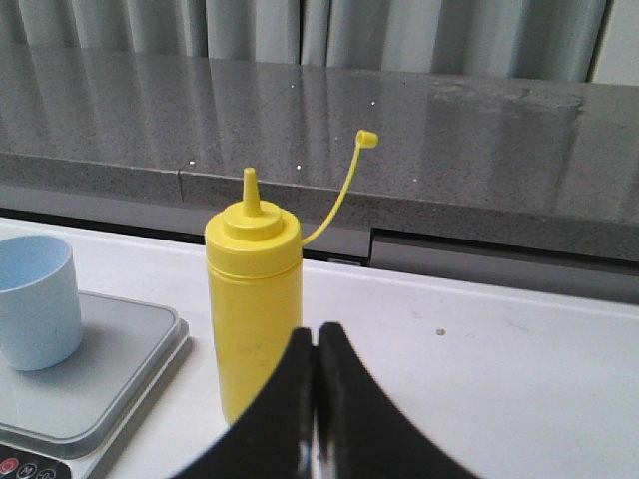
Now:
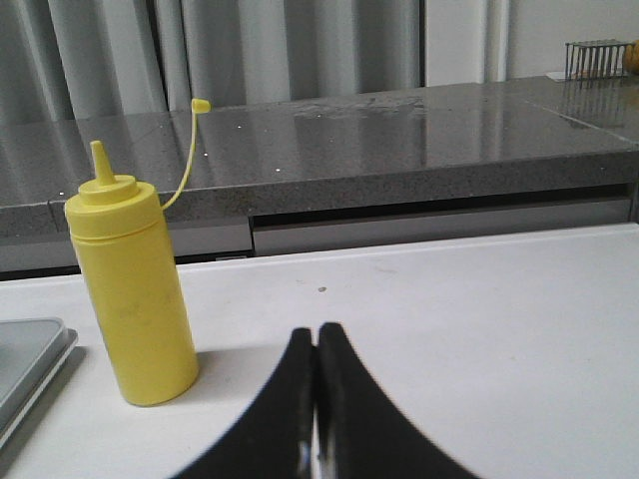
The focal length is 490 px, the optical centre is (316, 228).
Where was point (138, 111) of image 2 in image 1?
[270, 58]
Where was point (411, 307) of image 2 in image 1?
[545, 388]
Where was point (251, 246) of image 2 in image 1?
[367, 255]
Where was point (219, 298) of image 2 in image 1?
[328, 313]
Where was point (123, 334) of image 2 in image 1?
[238, 371]
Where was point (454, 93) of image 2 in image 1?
[629, 101]
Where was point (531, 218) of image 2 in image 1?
out of view
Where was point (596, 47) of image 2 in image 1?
out of view
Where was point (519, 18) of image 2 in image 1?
out of view
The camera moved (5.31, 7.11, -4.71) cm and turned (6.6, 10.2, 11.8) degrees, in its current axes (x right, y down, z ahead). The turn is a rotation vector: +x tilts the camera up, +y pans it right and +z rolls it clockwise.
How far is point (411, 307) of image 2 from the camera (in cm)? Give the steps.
Same point in image 1: (545, 388)
Lens distortion: small
Without the rotation = (545, 388) rotated by (-6.6, -10.2, -11.8) degrees = (485, 398)
Shift in y = 398 - 307 = 91 px
Pixels from centre = 398 - 228 = 170 px
Depth = (focal length * move down - pixels from centre * move ahead) / shift = (490 * 7.11 - 170 * (-4.71)) / 91 = (3483.9 - (-800.7)) / 91 = 4284.6 / 91 = 47.1 cm
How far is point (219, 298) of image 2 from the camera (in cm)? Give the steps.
Same point in image 1: (328, 313)
Lens distortion: small
Without the rotation = (328, 313) rotated by (-6.6, -10.2, -11.8) degrees = (264, 378)
Shift in y = 378 - 298 = 80 px
Pixels from centre = 378 - 228 = 150 px
Depth = (focal length * move down - pixels from centre * move ahead) / shift = (490 * 7.11 - 150 * (-4.71)) / 80 = (3483.9 - (-706.5)) / 80 = 4190.4 / 80 = 52.4 cm
